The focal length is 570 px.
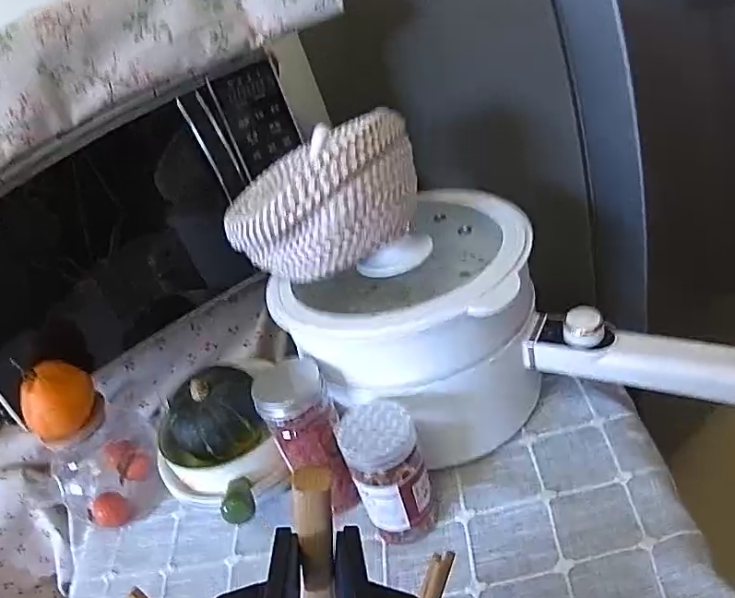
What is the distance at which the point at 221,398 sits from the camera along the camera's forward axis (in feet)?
1.712

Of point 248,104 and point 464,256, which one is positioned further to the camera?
point 248,104

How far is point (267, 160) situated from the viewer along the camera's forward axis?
623mm

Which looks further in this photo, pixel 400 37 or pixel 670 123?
pixel 400 37

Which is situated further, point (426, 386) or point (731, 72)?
point (731, 72)

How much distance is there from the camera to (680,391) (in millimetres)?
398

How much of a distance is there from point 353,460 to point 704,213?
48.4 cm

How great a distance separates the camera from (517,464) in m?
0.483

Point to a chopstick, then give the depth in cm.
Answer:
(314, 536), 11.6 cm

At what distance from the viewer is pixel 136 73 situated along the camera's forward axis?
502mm

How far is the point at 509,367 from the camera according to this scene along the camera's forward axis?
45.7cm

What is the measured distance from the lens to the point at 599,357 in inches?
16.86

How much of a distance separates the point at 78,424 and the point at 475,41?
57.5 cm

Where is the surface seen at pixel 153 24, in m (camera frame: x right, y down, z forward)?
(-0.203, -0.286, 0.496)

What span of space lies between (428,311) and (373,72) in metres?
0.501

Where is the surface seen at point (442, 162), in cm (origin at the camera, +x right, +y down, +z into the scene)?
(10.2, -18.6, 75.4)

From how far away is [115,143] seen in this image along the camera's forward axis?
1.748ft

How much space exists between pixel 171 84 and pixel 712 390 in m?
0.570
